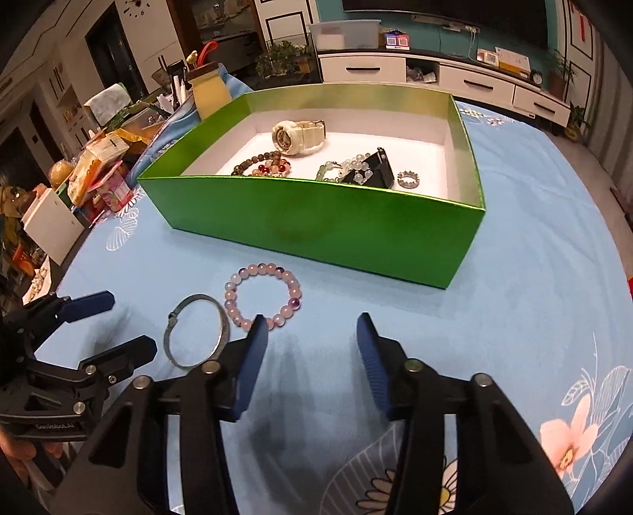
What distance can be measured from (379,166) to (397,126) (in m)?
0.11

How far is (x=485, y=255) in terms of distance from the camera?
15.8cm

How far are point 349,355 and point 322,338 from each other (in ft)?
0.07

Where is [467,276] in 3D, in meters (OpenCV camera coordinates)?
(0.113, 0.014, 0.152)

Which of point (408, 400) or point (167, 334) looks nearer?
point (408, 400)

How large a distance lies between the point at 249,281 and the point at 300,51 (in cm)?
198.8

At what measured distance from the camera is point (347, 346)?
0.463 feet

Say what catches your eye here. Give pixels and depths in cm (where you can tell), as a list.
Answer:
- pink bead bracelet (263, 295)
- silver bangle (197, 336)
- cream watch (299, 134): 24.9 cm
- small ring (408, 179)
- green box (317, 226): 14.7 cm
- white box (54, 226)

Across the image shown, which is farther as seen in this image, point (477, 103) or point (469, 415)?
point (477, 103)

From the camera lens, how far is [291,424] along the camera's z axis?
0.12 m

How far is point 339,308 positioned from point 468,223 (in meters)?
0.10

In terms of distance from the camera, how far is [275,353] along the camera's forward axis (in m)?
0.14

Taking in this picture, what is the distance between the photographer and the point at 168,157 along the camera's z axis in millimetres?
211

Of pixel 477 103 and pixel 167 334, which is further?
pixel 477 103

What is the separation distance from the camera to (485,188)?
0.653 feet

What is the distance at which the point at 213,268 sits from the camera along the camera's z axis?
0.640 ft

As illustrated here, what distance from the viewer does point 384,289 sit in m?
0.16

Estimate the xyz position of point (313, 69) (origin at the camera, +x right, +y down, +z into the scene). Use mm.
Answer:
(4, -1466, 1486)
